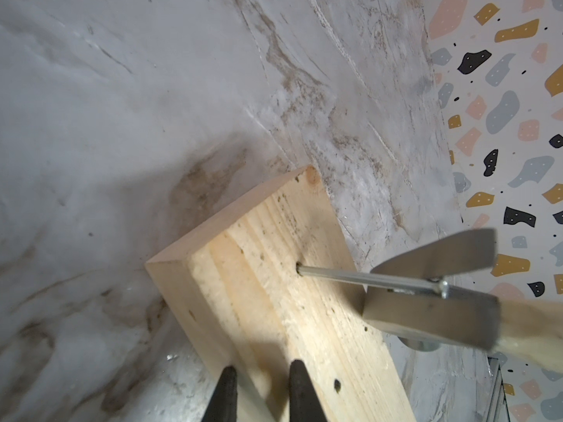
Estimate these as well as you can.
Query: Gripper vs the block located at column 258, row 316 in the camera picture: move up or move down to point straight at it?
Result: up
